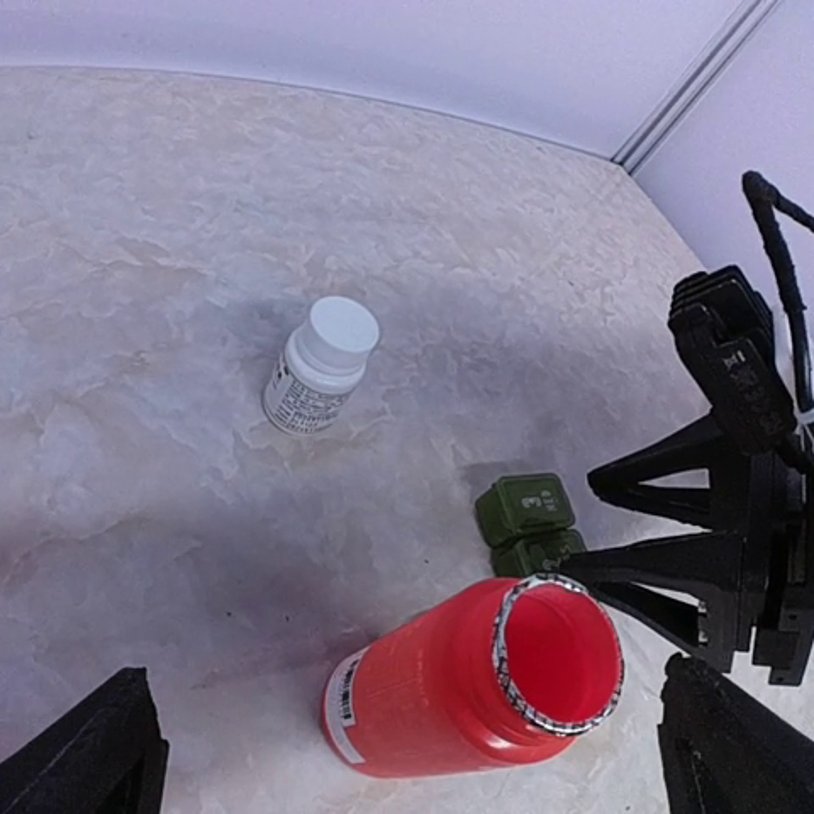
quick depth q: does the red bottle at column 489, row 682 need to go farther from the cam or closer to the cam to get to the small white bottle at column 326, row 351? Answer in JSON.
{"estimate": "farther"}
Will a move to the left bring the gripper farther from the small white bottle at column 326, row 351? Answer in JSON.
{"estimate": false}
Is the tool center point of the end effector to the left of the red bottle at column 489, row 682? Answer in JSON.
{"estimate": true}
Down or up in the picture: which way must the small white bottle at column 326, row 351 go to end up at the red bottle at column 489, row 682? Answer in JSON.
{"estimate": "down"}
